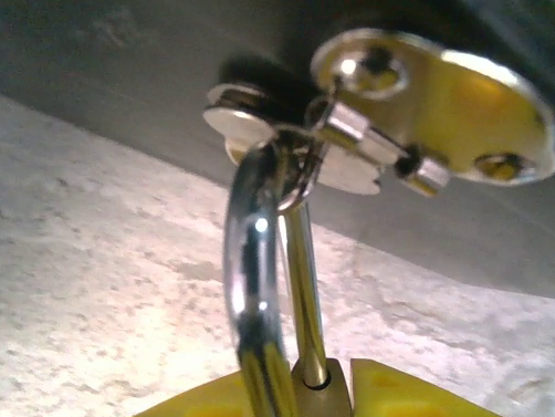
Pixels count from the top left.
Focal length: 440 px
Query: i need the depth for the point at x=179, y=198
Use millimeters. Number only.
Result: 113
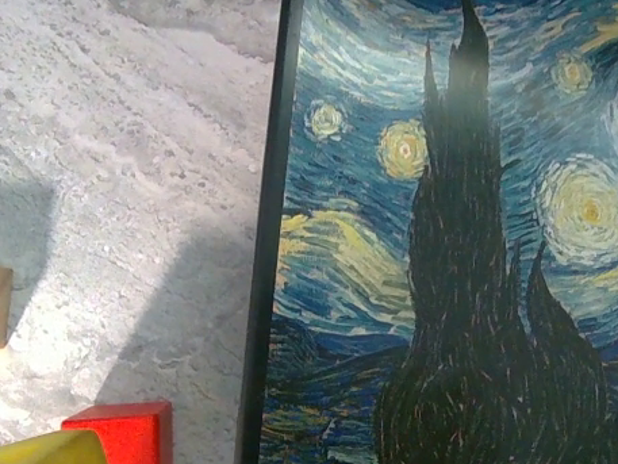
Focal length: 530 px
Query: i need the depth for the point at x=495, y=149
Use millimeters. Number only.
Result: 138
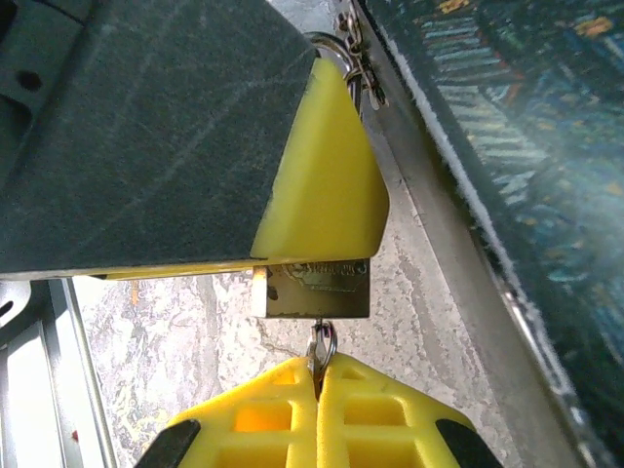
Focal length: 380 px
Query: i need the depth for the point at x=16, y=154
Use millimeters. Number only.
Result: 49
